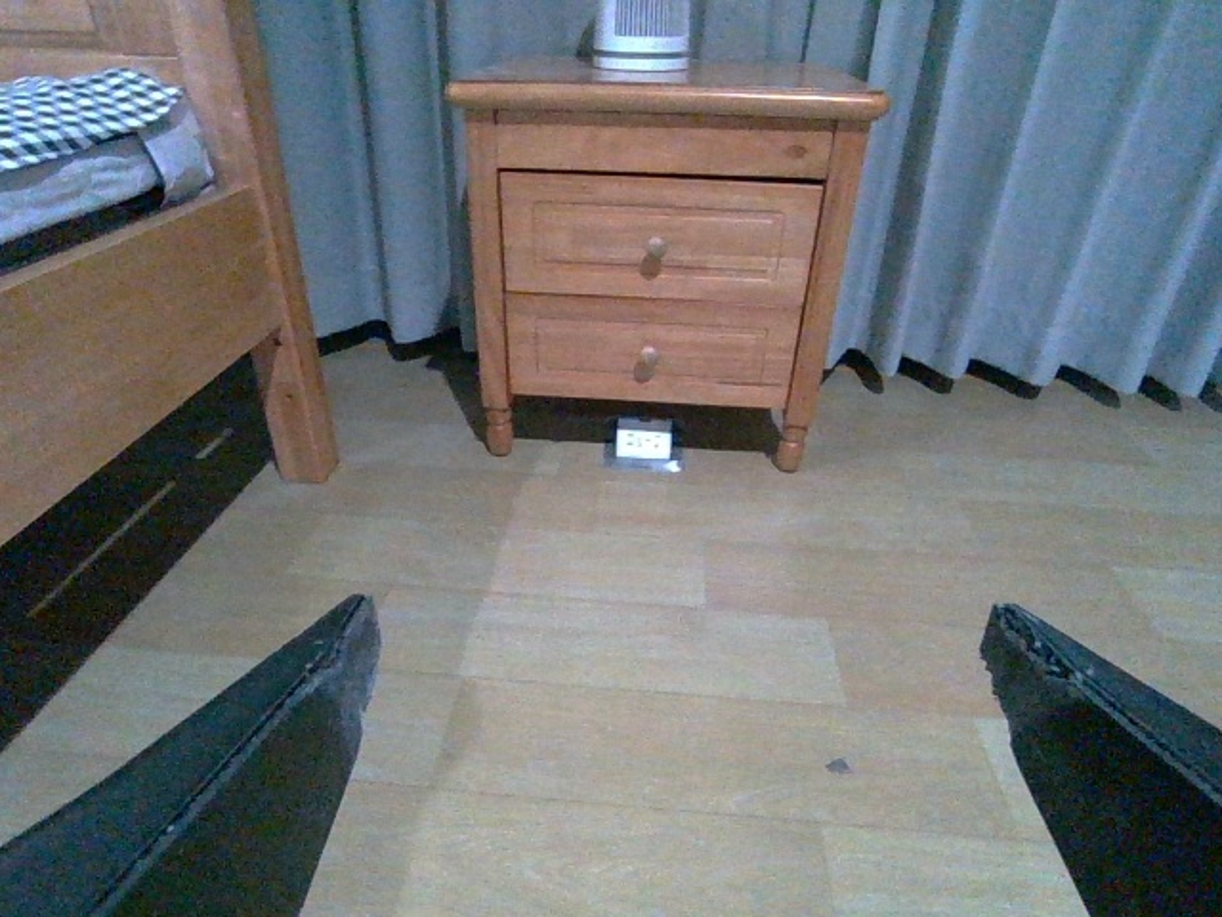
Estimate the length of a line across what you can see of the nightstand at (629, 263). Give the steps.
Actual span ~ 43.6 cm
Opposite edges: (474, 260), (840, 269)
Span in pixels = sqrt((840 - 474)**2 + (269 - 260)**2) = 366 px
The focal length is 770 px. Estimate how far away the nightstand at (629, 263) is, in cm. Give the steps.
Depth = focal length * actual span / span in pixels = 770 * 43.6 / 366 = 91.7 cm
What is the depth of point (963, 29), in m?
0.977
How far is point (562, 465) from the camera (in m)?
1.102
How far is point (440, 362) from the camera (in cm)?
138.7
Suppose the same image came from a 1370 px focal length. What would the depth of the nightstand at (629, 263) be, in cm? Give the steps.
Depth = focal length * actual span / span in pixels = 1370 * 43.6 / 366 = 163.2 cm
